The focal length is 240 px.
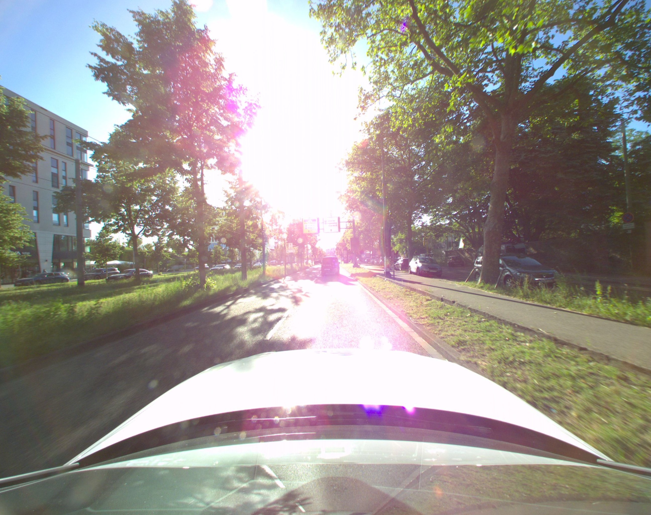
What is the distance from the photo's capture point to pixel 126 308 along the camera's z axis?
6.33 metres

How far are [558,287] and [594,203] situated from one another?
954 inches

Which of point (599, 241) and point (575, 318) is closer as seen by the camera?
point (575, 318)

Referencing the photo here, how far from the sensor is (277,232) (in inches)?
1269

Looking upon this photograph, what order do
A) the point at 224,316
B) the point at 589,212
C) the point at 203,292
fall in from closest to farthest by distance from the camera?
the point at 224,316
the point at 203,292
the point at 589,212

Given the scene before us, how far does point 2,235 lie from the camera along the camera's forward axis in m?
19.9

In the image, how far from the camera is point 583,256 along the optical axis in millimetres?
17278

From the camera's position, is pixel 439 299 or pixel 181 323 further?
pixel 439 299

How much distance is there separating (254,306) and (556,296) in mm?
8647

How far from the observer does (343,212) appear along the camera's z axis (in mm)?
46821

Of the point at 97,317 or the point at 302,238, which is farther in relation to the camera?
the point at 302,238

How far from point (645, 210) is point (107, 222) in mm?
43652

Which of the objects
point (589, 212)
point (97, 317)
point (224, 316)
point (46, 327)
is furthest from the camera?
point (589, 212)

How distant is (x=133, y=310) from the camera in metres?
6.19

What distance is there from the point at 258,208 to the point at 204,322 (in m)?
14.8

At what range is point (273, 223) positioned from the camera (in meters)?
28.7

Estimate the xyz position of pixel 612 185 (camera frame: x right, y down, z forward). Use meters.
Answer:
(23.95, -5.88, 20.68)

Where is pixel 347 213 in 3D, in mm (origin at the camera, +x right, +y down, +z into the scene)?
(3404, -7911, 46025)

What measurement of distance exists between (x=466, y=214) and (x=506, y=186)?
954 inches

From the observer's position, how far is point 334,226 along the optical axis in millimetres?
35379

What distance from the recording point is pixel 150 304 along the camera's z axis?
7116mm

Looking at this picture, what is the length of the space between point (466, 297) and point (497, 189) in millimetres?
4958

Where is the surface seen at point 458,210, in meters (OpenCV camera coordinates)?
(19.41, -6.72, 36.70)
